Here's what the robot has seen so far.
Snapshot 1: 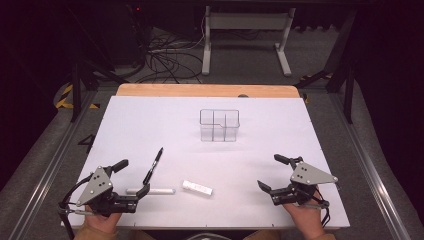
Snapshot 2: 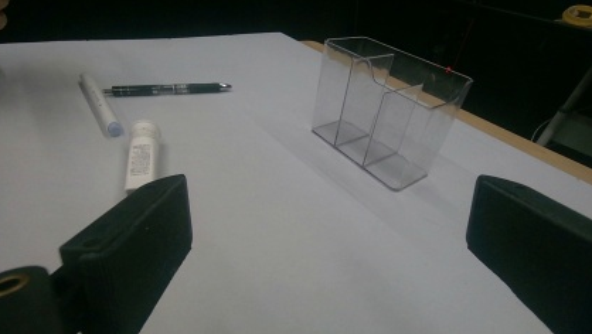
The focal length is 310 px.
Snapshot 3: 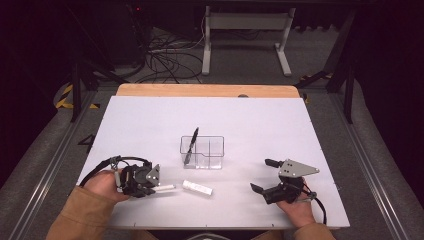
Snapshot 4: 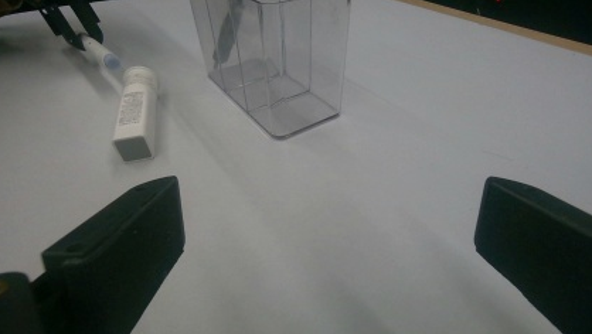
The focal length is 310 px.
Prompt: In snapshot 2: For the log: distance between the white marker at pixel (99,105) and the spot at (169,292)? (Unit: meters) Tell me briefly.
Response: Straight line: 0.234 m.

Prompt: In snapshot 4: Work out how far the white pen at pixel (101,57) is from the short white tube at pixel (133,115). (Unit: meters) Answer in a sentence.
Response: My estimate is 0.107 m.

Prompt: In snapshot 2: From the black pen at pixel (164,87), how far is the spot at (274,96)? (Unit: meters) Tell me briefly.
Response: Estimated: 0.137 m.

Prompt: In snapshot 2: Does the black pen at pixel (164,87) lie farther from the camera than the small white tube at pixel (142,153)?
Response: Yes.

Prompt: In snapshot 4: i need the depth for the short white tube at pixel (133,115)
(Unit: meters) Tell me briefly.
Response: Close to 0.197 m.

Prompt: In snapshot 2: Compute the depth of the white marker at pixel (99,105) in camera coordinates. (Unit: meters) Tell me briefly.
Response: Around 0.316 m.

